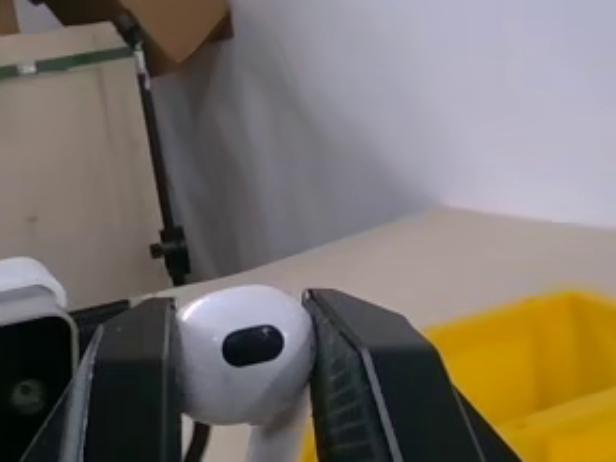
- What is the depth value of the spot at pixel (x=95, y=140)?
- approximately 107.0 centimetres
- the depth at the spot at pixel (x=5, y=13)?
- approximately 99.1 centimetres
- Let me know whether the spot at pixel (x=43, y=80) is farther from the camera than 40 centimetres.
- yes
- depth check: the spot at pixel (x=578, y=388) vs the spot at pixel (x=407, y=443), which is farther
- the spot at pixel (x=578, y=388)
- Of the spot at pixel (x=546, y=339) and the spot at pixel (x=161, y=398), is the latter farther from the camera?
- no
